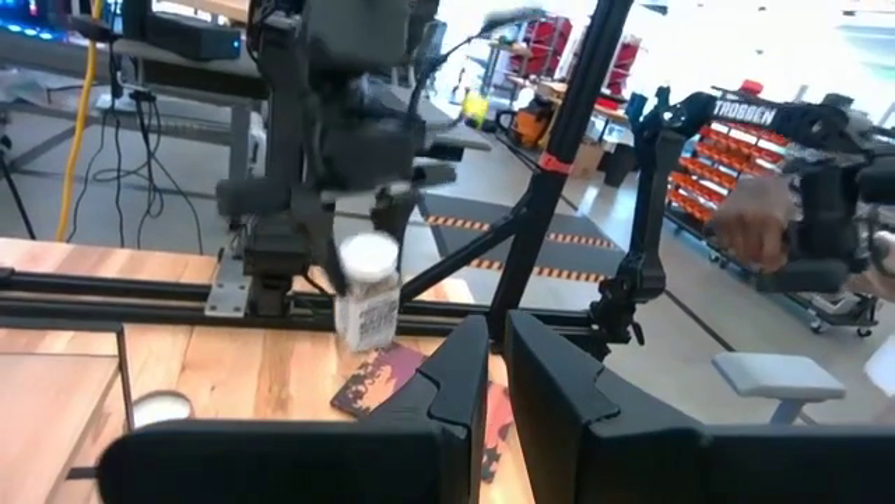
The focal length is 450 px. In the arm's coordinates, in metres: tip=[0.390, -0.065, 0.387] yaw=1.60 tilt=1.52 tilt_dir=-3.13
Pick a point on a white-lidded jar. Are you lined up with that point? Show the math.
White-lidded jar: at (368, 249)
Going straight down, the gripper lands: below the image
Gap right in the image ≈ -0.056 m
Gap up in the image ≈ 0.237 m
Image right, in the arm's axes = (cos(yaw), sin(yaw)) = (cos(1.60), sin(1.60)) = (-0.029, 1.000)
Image up, in the arm's axes = (-sin(yaw), cos(yaw)) = (-1.000, -0.029)
Move = gap right * image right + gap up * image up = -0.056 * (-0.029, 1.000) + 0.237 * (-1.000, -0.029) = (-0.235, -0.063) m
Target = tip + move = (0.390, -0.065) + (-0.235, -0.063) = (0.155, -0.128) m
Distance to move = sqrt((-0.235)^2 + (-0.063)^2) = 0.243 m
Lined up (within 0.02 m)? 0.243 >= 0.02, so no
